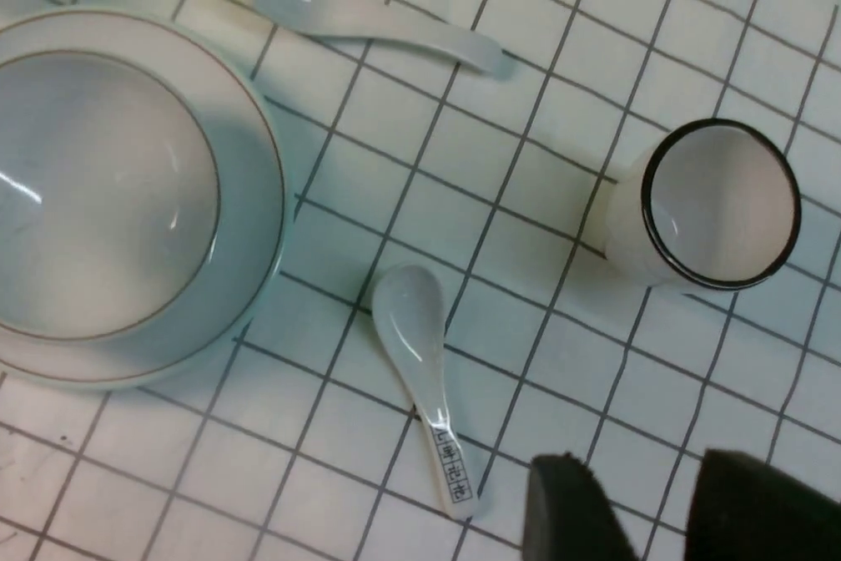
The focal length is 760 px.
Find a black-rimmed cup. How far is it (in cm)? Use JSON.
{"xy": [705, 199], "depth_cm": 36.2}
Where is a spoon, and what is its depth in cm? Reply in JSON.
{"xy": [408, 304], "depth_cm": 36.7}
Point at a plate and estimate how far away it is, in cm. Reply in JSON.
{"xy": [123, 360], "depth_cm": 34.8}
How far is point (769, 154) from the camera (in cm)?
34.5
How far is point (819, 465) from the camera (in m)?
0.41
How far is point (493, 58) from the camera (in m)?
0.40
